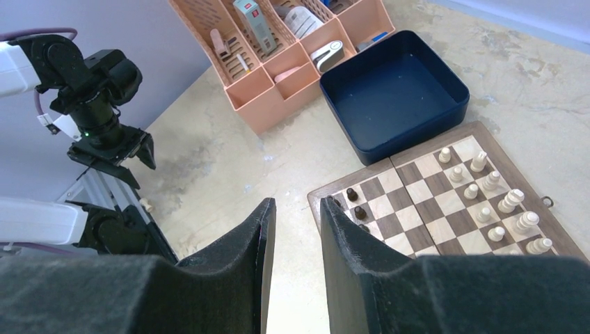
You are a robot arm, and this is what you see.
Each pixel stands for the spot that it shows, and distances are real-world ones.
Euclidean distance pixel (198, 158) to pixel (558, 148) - 61.7 cm
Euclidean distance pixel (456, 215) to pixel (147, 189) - 59.1 cm
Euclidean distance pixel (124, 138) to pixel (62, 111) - 10.7 cm
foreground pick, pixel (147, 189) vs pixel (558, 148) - Pixel (558, 148)
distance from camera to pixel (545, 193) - 40.5 cm
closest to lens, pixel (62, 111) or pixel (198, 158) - Pixel (62, 111)
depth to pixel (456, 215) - 40.7 cm
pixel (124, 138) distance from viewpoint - 52.6 cm
